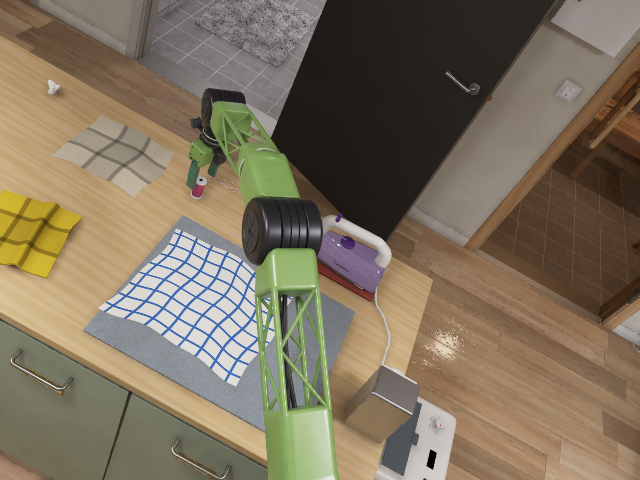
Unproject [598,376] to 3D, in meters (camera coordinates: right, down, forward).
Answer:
(1.464, 0.717, 3.086)

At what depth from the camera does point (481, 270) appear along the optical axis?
129.35 inches

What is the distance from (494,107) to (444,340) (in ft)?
3.750

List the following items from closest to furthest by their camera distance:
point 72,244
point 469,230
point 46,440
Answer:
point 72,244 → point 46,440 → point 469,230

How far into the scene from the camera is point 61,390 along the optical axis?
127.4 centimetres

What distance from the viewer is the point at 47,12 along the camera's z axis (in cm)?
332.6

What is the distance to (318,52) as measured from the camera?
284.2cm

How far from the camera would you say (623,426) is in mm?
2920

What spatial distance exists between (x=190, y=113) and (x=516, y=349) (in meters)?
2.134

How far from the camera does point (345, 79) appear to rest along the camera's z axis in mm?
2791

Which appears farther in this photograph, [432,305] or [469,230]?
[469,230]

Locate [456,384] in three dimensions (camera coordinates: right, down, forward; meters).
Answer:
(0.628, 0.664, 2.699)

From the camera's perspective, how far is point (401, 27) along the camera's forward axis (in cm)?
249.3

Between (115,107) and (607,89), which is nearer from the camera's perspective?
(115,107)

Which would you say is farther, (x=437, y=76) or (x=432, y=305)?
(x=432, y=305)

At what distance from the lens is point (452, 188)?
3155 mm

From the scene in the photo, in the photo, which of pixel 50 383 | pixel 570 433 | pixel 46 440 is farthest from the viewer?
pixel 570 433

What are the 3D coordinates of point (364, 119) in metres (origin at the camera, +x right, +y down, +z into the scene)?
(0.212, -0.575, 2.802)

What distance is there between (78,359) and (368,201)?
1.960 metres

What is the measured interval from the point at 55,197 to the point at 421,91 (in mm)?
1641

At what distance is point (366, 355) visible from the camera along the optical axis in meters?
1.474

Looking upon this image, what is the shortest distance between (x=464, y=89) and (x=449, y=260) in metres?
1.157

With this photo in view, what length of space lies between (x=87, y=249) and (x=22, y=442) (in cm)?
69.3
